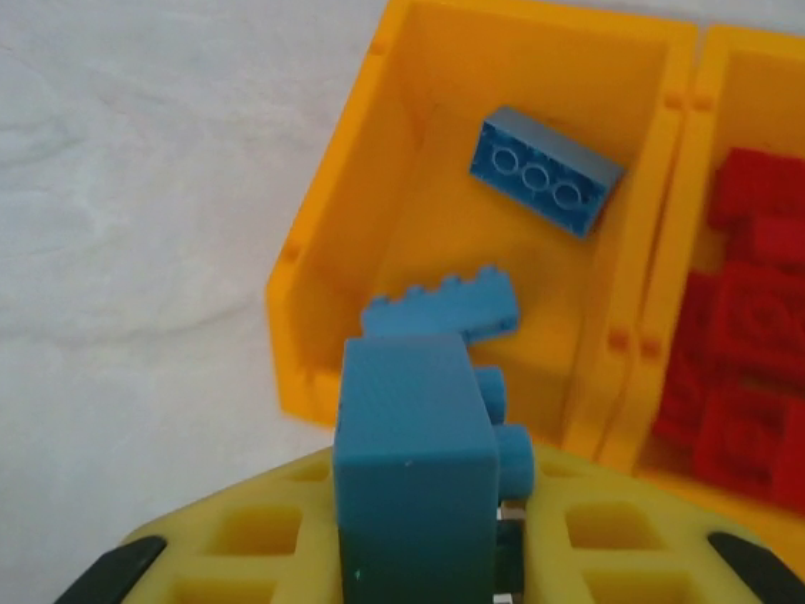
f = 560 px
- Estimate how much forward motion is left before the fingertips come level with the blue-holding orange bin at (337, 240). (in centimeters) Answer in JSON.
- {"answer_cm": 13.2}
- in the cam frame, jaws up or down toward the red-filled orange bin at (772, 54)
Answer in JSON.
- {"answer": "up"}
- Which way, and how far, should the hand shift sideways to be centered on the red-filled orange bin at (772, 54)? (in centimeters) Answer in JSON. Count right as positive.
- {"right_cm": 11.9}
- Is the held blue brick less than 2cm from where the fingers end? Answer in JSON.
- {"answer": false}
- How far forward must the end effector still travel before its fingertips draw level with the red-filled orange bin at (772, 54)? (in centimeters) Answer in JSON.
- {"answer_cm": 13.7}
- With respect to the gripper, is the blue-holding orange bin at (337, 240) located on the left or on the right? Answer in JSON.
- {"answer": "left"}
